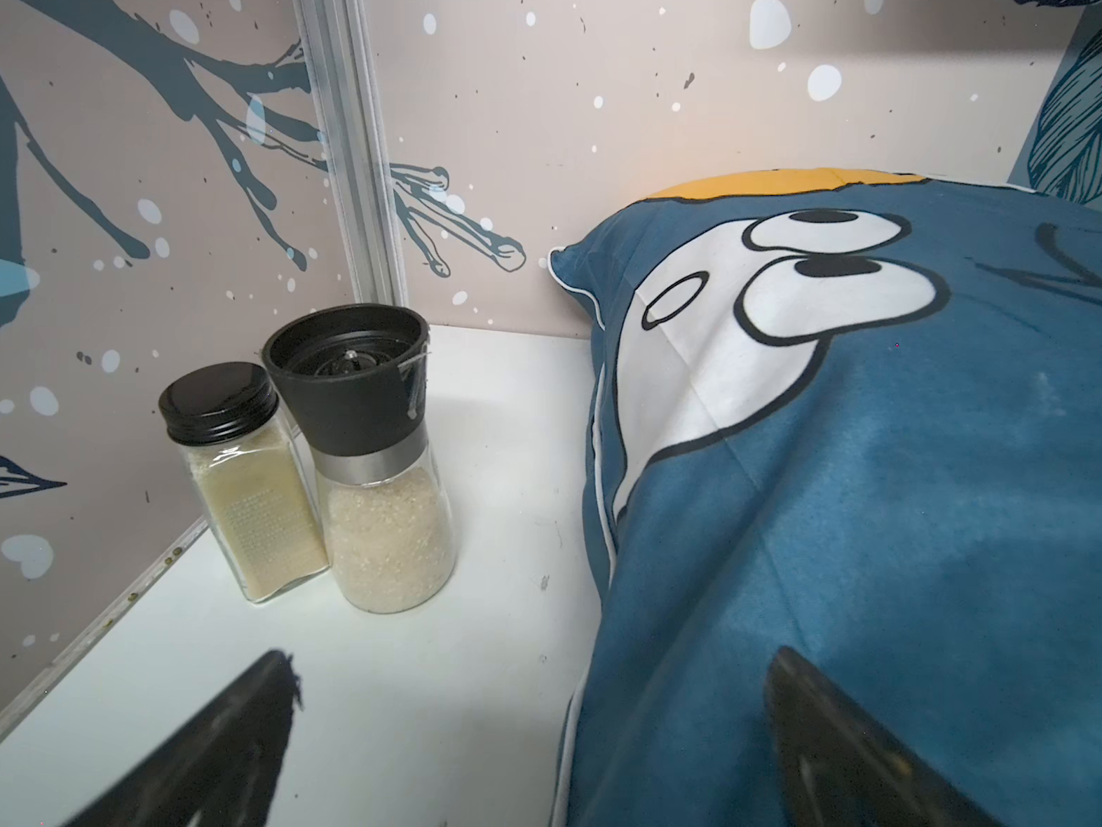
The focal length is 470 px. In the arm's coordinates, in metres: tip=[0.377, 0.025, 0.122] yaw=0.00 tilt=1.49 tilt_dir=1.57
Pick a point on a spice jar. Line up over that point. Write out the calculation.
Spice jar: pixel (222, 409)
Spot straight below the gripper: below the picture
Gap right in the picture ≈ -0.119 m
Gap up in the picture ≈ 0.102 m
Picture right, in the arm's axes = (cos(yaw), sin(yaw)) = (cos(0.00), sin(0.00)) = (1.000, 0.000)
Picture up, in the arm's axes = (-sin(yaw), cos(yaw)) = (0.000, 1.000)
Move = gap right * picture right + gap up * picture up = -0.119 * (1.000, 0.000) + 0.102 * (0.000, 1.000) = (-0.119, 0.102) m
Target = tip + move = (0.377, 0.025) + (-0.119, 0.102) = (0.258, 0.127) m
Length of the move = sqrt((-0.119)^2 + 0.102^2) = 0.157 m
Lined up to begin with (within 0.02 m)? 0.157 >= 0.02, so no
